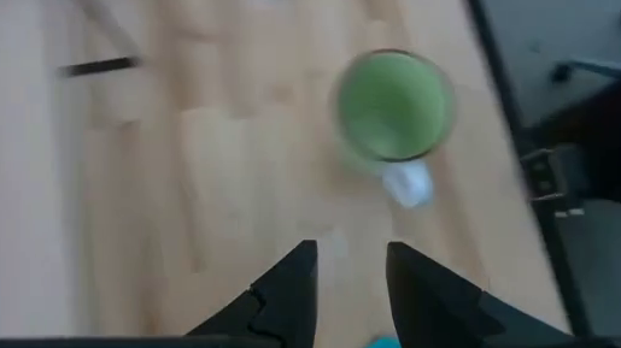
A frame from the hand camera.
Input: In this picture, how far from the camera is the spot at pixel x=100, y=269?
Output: It's roughly 35.1 centimeters from the lens.
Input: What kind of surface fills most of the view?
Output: It is a light-coloured wooden surface, like a tabletop.
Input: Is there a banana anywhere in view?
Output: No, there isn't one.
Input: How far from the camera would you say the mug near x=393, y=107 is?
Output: The camera is 35.6 centimeters from the mug near x=393, y=107.
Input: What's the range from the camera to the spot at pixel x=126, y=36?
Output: Approximately 40.7 centimeters.
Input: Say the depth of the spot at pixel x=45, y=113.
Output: Estimated at 38.2 centimeters.
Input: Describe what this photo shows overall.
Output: A blurry view looks down on a pale wooden surface with a round green cup or mug on it, next to a small whitish shape. Two black gripper fingers reach in from the bottom, with a bit of teal showing near them. A dark area lies past the surface's edge on the right.
